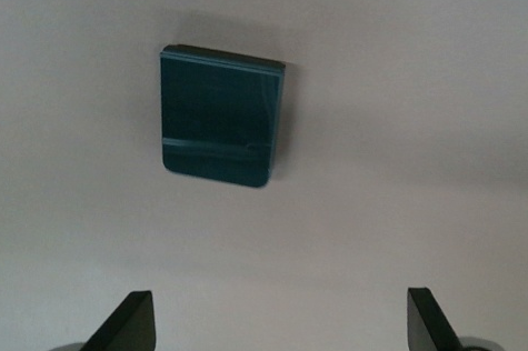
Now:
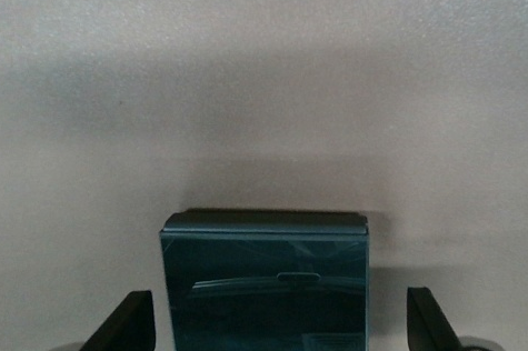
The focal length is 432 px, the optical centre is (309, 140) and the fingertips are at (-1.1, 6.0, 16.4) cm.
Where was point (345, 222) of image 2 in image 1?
[274, 65]
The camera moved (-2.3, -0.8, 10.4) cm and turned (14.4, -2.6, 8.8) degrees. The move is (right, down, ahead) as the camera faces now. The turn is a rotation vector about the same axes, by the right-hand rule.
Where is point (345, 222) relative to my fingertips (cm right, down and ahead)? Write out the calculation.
Same point in image 1: (274, 65)
Lens distortion: small
Corrected for the turn = (274, 65) rotated by (-14.4, 2.6, -8.8) degrees = (291, 179)
Parallax in x = 291 − 345 = -54 px
Pixels from centre = 291 − 309 = -18 px
Depth = (focal length × move right − pixels from centre × move ahead) ÷ parallax = (432 × (-2.3) − (-18) × 10.4) ÷ (-54) = (-993.6 − (-187.2)) ÷ (-54) = -806.4 ÷ (-54) = 14.9 cm
Right of the camera = (x − centre x) × depth ÷ focal length = (345 − 309) × 14.9 ÷ 432 = 1.2 cm
Down from the camera = (y − centre y) × depth ÷ focal length = (222 − 140) × 14.9 ÷ 432 = 2.8 cm
Offset = (right, down, depth) − fingertips = (1.2, 2.8, 14.9) − (-1.1, 6.0, 16.4) = (2.3, -3.2, -1.5) cm
Between the fingers? no
